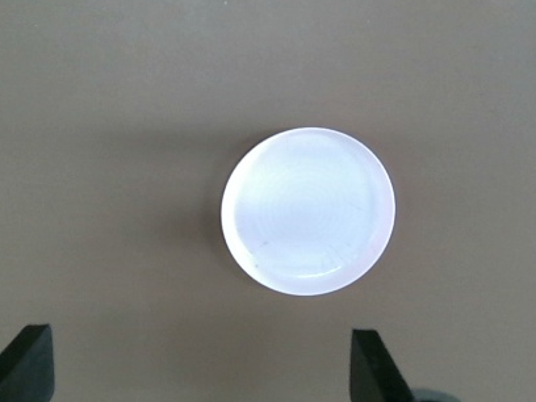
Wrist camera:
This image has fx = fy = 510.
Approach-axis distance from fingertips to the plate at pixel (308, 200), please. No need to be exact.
39 cm
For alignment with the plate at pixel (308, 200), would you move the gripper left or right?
Right
